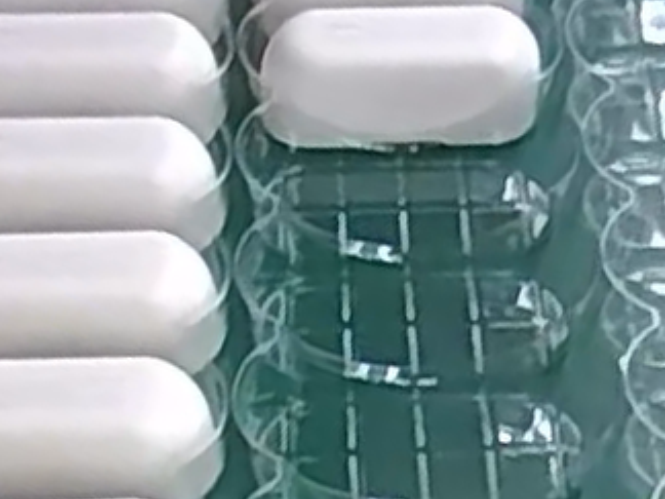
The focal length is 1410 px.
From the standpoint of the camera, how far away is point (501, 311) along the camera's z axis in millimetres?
309

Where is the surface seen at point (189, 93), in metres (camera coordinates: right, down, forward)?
(-0.032, -0.035, 0.317)

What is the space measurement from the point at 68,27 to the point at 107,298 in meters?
0.075

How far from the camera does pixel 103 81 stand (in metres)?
0.314

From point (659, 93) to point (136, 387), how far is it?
0.503 feet

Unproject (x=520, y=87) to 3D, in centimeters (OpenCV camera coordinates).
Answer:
(4.3, -3.7, 32.1)

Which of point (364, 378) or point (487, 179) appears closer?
point (364, 378)

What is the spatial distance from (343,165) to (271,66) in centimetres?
3.0

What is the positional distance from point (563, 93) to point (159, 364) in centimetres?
12.7

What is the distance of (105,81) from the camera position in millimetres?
315

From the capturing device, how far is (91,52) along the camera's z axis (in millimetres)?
318

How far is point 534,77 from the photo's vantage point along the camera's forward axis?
320mm

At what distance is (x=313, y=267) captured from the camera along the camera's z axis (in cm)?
30.9

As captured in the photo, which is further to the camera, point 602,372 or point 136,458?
point 602,372

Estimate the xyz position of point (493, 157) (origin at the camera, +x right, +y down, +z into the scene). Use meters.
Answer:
(0.038, -0.022, 0.332)

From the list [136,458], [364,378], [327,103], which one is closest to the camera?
[136,458]

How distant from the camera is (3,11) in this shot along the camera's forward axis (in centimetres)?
32.7

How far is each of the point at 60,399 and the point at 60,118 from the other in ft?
0.235

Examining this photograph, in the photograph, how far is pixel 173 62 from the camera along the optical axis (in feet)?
1.050

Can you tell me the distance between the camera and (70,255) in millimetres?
285

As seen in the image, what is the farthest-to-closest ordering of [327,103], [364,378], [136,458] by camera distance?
[327,103] > [364,378] > [136,458]

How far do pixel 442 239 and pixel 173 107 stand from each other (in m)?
0.067
